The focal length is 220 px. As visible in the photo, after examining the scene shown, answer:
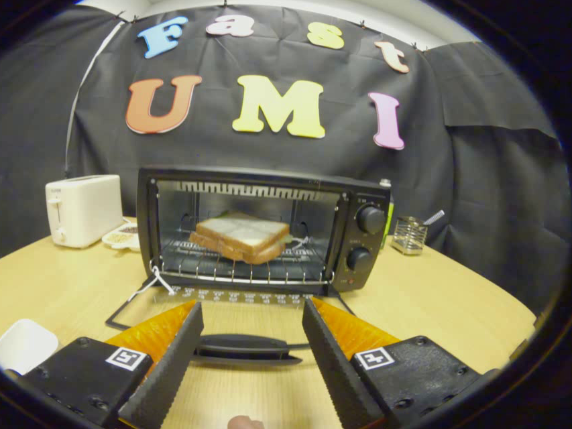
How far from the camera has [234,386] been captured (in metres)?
0.13

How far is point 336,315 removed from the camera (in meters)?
0.12

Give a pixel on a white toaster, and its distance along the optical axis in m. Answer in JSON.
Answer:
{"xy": [82, 210], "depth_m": 0.300}

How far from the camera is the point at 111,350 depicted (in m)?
0.05

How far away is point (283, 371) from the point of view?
161 millimetres

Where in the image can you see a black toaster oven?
(262, 229)

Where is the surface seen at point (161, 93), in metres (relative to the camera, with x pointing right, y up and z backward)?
(-0.458, 0.558, -0.626)

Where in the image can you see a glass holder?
[409, 234]

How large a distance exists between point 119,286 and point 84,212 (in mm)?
220

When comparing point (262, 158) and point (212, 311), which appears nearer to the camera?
point (212, 311)

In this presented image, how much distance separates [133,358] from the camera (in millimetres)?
51

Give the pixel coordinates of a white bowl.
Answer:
(25, 344)

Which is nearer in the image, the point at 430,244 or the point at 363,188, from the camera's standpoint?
the point at 363,188

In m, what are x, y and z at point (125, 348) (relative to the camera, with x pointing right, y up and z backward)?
(-0.065, -0.065, -0.056)

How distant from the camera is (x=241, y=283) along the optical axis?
0.889 ft

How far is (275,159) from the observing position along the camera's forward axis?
2.491 feet

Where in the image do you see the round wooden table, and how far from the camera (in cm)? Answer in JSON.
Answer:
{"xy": [74, 289], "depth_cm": 18.9}

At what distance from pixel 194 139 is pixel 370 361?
813 mm

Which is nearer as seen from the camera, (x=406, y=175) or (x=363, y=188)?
(x=363, y=188)

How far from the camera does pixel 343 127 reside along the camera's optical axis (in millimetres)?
786

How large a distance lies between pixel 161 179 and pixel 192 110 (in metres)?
0.63

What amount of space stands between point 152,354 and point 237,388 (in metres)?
0.13
